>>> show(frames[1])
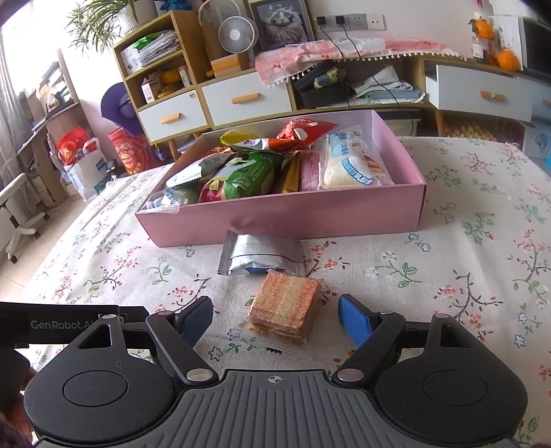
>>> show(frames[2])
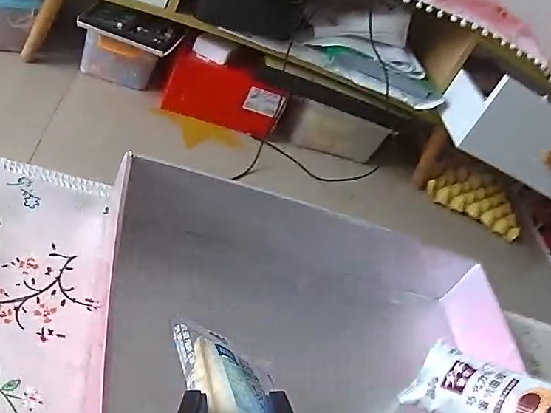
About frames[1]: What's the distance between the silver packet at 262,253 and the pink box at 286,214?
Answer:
3.5 centimetres
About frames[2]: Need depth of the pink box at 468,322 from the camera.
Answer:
35.1 centimetres
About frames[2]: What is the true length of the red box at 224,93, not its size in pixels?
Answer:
22.6 centimetres
